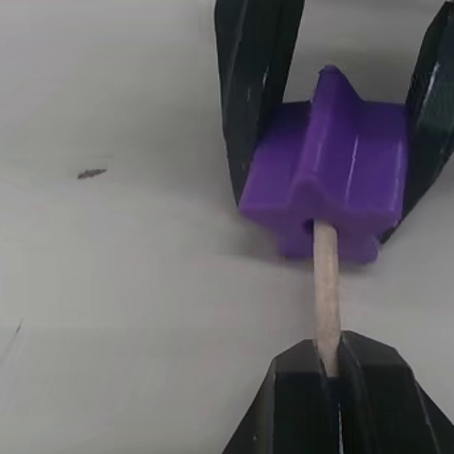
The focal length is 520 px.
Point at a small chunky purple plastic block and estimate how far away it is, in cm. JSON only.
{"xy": [330, 157], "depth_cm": 10.8}
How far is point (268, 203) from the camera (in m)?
0.111
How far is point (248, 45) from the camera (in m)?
0.109
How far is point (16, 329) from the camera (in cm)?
12.3
